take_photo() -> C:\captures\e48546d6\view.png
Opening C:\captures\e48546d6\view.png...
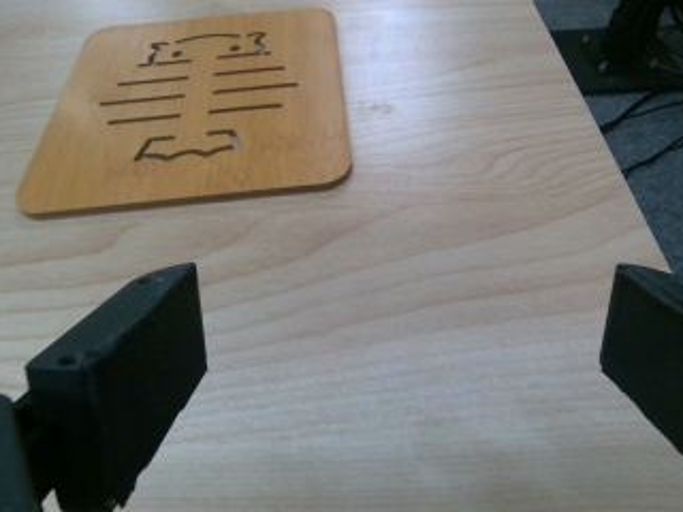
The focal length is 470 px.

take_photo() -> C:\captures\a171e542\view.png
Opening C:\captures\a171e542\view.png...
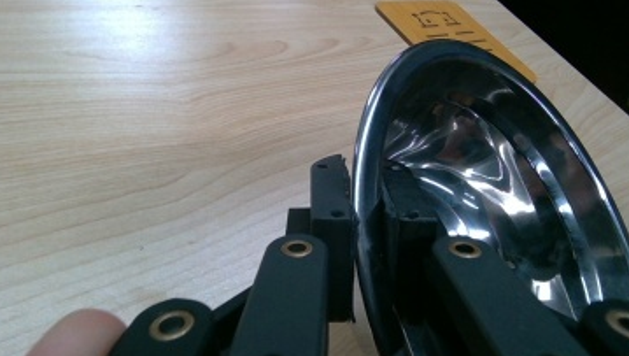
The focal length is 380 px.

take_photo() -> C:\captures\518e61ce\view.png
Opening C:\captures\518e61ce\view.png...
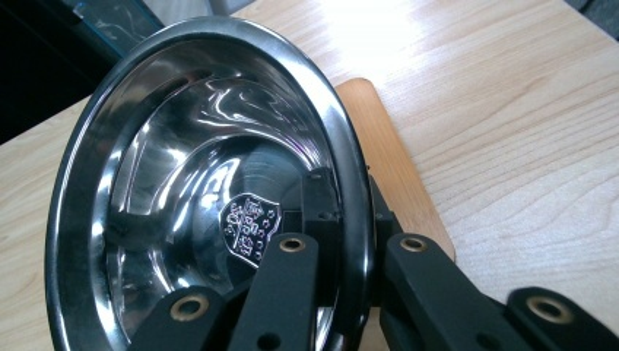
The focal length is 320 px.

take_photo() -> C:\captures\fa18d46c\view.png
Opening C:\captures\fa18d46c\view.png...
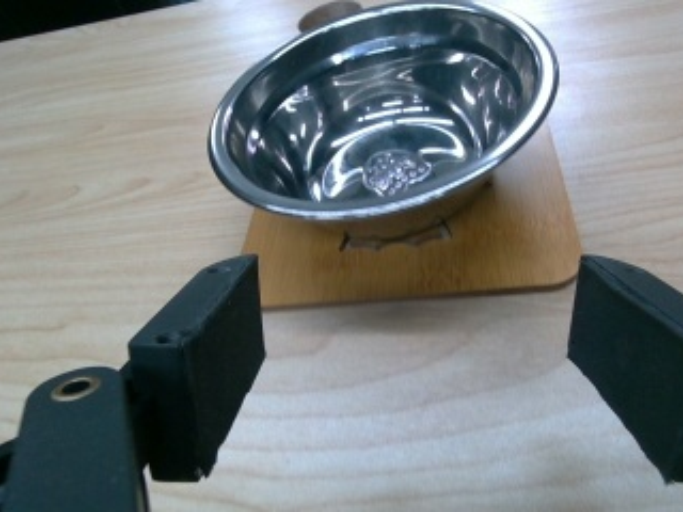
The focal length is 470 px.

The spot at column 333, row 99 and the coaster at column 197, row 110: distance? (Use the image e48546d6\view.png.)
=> 64 mm
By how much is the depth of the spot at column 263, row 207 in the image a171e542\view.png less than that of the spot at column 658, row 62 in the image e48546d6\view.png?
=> 1050 mm
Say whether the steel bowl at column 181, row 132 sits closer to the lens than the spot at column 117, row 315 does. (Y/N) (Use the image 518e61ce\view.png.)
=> N
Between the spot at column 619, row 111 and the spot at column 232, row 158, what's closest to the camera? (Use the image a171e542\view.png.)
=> the spot at column 232, row 158
